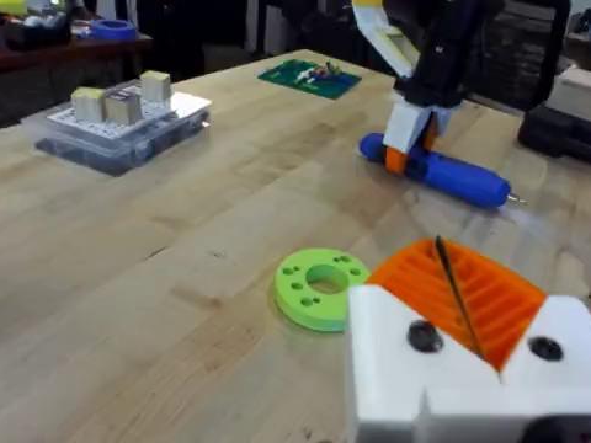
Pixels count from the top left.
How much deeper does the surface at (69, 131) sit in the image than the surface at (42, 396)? 9.1 in.
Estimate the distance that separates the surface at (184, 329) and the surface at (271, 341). 2.7 in.
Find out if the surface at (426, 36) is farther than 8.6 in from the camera Yep.
